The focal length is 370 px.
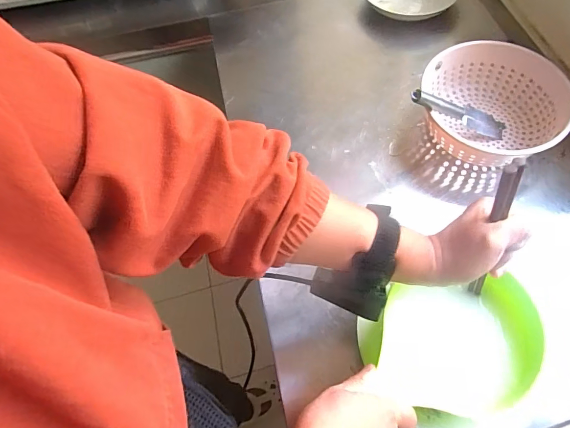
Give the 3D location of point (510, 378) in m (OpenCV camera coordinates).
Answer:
(0.216, 0.157, 0.331)

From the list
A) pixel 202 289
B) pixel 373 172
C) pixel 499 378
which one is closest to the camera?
pixel 499 378

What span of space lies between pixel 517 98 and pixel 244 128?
1.663ft

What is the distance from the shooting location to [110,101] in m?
0.207

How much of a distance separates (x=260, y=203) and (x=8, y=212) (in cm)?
13.0

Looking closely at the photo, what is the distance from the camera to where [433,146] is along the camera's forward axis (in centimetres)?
55.3

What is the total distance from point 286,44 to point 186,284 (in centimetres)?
89.8

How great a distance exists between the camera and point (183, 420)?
300mm

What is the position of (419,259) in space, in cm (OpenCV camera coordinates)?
(11.1, 3.7, 29.3)

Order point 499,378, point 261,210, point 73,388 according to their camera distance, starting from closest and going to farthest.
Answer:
point 73,388 < point 261,210 < point 499,378

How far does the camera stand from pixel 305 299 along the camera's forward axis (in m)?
0.478

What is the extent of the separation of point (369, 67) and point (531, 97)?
0.269 m

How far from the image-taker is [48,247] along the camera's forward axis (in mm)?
197

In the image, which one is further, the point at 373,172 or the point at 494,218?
the point at 373,172

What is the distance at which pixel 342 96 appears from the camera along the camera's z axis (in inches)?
24.03

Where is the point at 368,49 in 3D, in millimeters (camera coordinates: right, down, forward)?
(157, -306, 665)

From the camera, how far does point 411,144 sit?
55.8 centimetres

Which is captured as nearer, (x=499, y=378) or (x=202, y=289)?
(x=499, y=378)

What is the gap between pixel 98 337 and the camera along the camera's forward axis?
210 millimetres

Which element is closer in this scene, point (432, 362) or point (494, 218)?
point (494, 218)

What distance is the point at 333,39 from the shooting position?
68.2 centimetres

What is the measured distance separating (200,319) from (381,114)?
953 millimetres

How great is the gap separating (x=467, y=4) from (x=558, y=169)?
39.6 cm
